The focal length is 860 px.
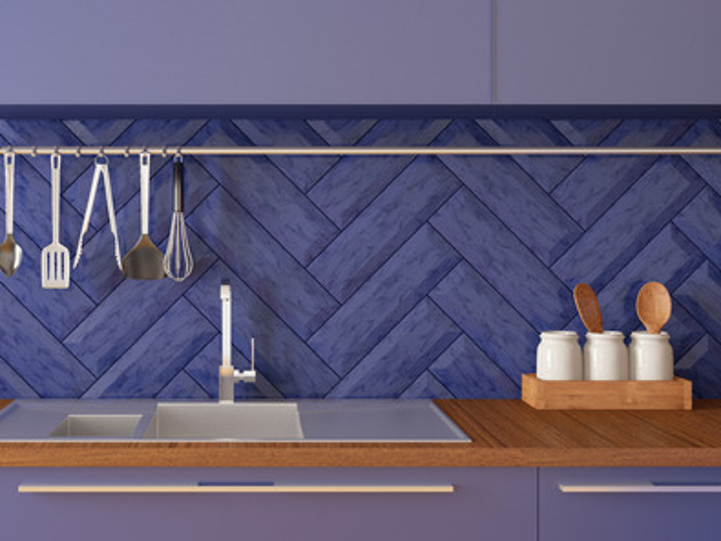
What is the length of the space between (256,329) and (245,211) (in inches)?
12.3

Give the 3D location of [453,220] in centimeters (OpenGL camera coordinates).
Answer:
(24, 13, -231)

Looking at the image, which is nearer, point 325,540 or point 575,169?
point 325,540

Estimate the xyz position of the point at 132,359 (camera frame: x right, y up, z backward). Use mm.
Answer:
(-601, -233, -2208)

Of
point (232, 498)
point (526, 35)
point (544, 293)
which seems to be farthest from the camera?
point (544, 293)

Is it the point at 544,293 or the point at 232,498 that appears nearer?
the point at 232,498

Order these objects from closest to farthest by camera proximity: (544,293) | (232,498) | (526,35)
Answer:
1. (232,498)
2. (526,35)
3. (544,293)

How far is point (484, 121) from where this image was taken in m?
2.32

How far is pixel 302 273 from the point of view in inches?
89.2

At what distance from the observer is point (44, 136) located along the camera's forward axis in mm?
2192

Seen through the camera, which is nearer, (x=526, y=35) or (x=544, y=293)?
(x=526, y=35)

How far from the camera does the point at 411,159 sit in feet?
7.58

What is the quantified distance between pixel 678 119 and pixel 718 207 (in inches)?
10.0

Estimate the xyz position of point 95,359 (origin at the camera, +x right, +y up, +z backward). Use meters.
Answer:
(-0.70, -0.23, -2.19)

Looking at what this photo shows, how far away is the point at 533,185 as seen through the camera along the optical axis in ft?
7.68

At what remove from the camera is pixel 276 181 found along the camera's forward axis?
2.26 meters

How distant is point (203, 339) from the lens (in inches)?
88.0

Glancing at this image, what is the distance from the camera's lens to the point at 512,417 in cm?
203

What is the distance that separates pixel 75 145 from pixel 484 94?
104 cm

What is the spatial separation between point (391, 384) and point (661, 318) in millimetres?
698

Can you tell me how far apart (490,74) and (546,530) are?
0.97m

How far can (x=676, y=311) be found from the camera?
7.82 ft

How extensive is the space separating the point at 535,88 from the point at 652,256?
664 millimetres
